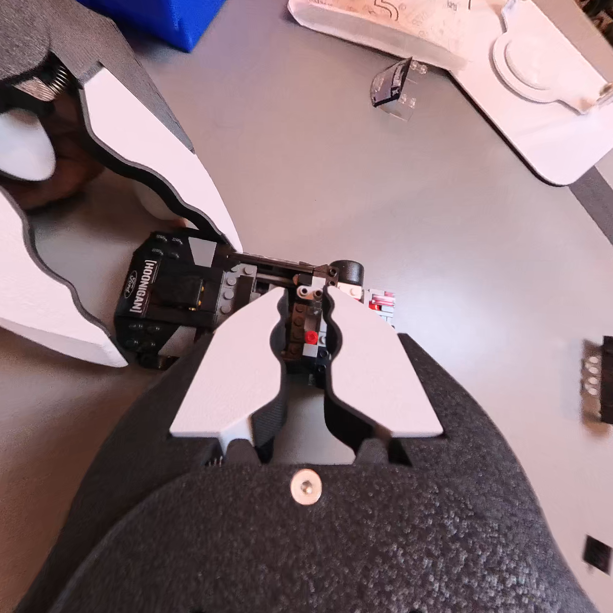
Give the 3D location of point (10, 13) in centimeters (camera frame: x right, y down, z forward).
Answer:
(-9.4, -9.3, 8.2)

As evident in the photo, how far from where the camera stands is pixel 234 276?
14.3 centimetres

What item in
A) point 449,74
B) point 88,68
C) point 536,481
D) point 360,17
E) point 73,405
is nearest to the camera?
point 88,68

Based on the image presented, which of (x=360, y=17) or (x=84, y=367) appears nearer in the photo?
(x=84, y=367)

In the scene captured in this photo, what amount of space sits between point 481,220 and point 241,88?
22.1 centimetres

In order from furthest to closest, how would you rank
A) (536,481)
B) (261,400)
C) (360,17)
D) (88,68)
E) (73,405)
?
(360,17)
(536,481)
(73,405)
(88,68)
(261,400)

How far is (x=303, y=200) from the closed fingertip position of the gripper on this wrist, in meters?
0.08

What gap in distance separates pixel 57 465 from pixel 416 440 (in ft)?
0.59

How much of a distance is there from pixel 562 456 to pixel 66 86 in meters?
0.35

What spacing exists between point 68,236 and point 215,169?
0.10 metres

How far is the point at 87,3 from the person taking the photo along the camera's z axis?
0.18m

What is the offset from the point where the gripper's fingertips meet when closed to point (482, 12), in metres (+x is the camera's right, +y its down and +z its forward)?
(0.181, -0.294, 0.120)

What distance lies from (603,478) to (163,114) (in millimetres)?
355

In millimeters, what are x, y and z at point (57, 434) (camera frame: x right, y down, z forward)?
(-132, 68, 137)

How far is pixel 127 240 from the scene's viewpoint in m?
0.16

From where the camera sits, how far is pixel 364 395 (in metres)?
0.07

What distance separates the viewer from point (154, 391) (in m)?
0.07

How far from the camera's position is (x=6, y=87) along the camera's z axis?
0.282 ft

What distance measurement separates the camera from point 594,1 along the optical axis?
3.637 feet

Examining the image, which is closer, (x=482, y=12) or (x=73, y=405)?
(x=73, y=405)

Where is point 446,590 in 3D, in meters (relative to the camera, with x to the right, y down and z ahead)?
(0.021, 0.042, 0.038)

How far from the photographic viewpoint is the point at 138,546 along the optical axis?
42 mm

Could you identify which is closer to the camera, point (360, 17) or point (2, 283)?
point (2, 283)

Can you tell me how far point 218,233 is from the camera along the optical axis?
139 mm

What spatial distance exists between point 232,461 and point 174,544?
1.6 cm

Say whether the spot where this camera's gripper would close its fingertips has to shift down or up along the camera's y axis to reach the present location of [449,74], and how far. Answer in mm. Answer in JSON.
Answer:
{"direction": "up", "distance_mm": 213}

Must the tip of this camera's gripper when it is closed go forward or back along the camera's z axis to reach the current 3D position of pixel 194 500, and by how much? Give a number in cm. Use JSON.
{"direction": "back", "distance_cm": 9.7}
